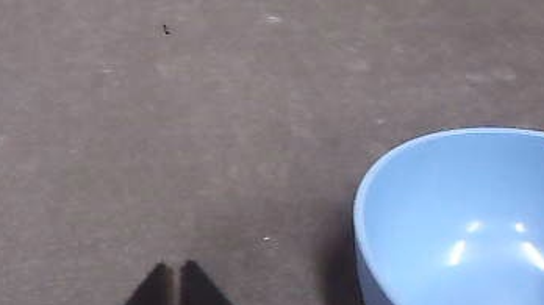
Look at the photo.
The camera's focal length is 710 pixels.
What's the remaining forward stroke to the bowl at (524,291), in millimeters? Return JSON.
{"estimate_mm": 132}

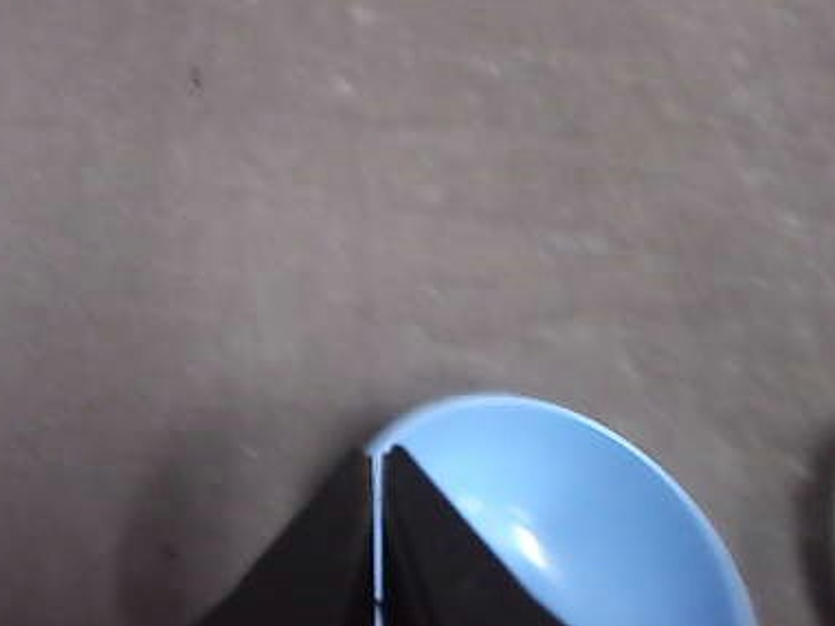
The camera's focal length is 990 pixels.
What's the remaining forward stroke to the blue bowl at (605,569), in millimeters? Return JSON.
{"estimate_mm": 184}

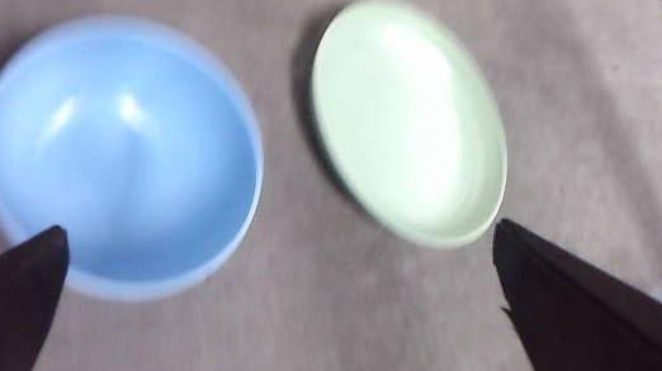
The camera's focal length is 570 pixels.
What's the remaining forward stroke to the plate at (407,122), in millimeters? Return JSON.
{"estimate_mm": 325}

